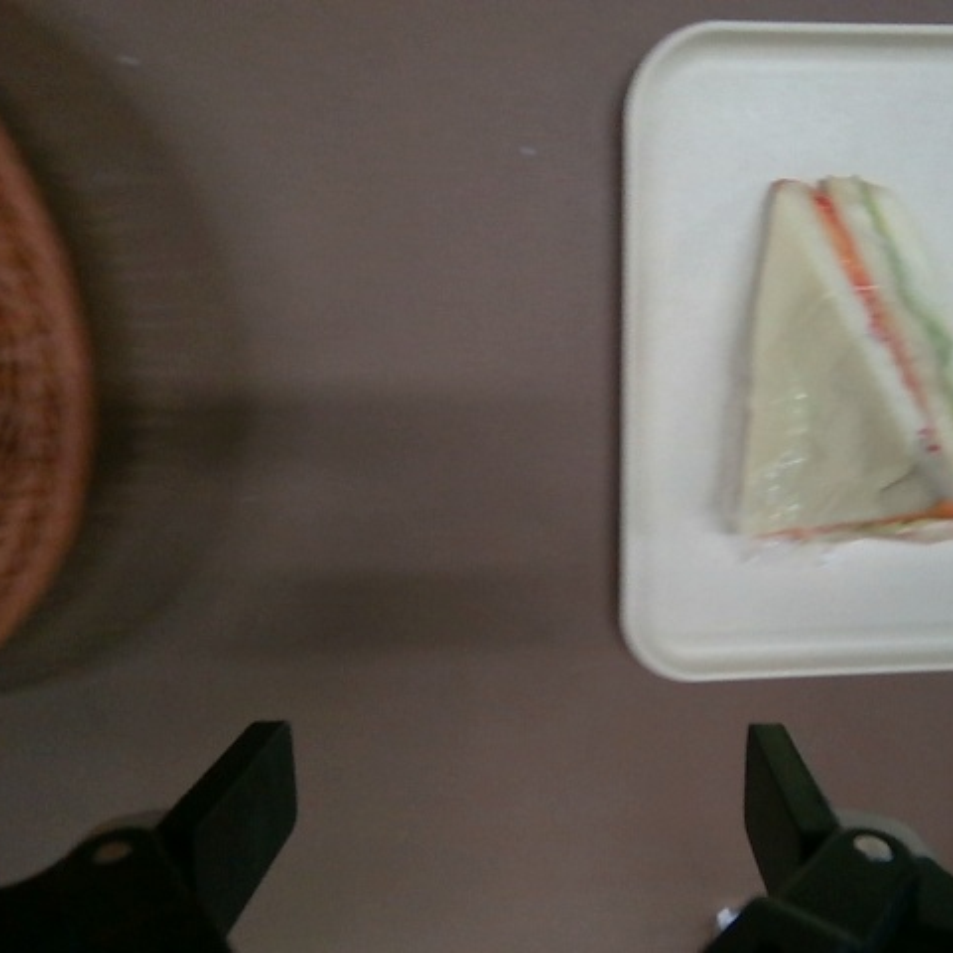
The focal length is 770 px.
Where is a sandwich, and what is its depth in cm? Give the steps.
Position in the image: (856, 380)
Edges: (876, 536), (896, 201)
Size in the image = √((896 − 876)² + (536 − 201)²) = 336 px
Actual size ≈ 13.4 cm
Depth = focal length × actual size / size in the image = 770 × 13.4 / 336 = 30.7 cm
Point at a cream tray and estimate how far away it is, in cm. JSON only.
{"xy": [642, 398], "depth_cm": 32.0}
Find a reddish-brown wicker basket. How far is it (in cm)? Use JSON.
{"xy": [2, 398], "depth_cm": 29.2}
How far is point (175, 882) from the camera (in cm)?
9.7
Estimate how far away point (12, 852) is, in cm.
35.9
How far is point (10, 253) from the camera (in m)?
0.250
